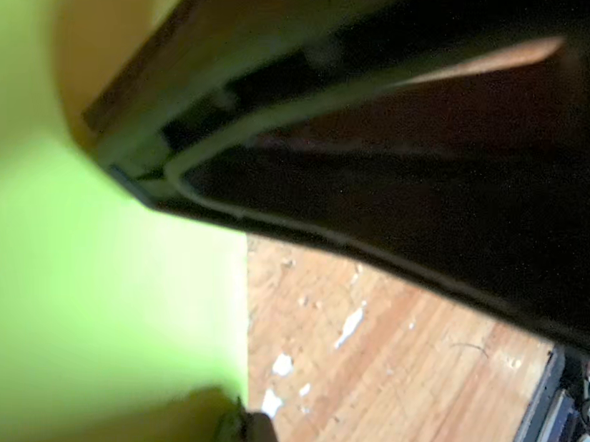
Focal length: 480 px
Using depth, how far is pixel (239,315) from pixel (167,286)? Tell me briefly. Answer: They're about 2.0 cm apart.
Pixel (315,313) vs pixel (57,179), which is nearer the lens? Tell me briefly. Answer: The closer one is pixel (57,179).
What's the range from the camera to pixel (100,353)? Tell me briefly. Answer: Close to 7.4 cm.
